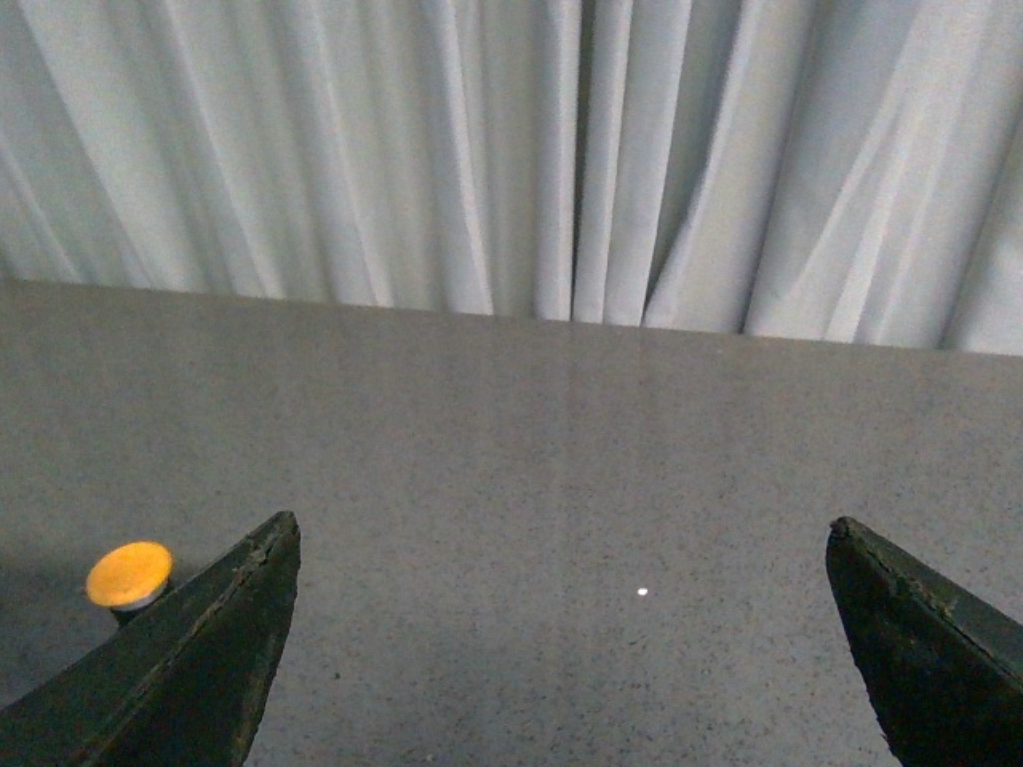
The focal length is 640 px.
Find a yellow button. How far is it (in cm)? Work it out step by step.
Location: (133, 574)
Edge pixels: (88, 575), (168, 575)
Size in the image = 168 - 88 = 80 px
True size ~ 4.0 cm
Distance = focal length * true size / size in the image = 640 * 4.0 / 80 = 32.0 cm
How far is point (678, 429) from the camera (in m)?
0.522
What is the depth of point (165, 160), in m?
0.708
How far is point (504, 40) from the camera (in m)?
0.567
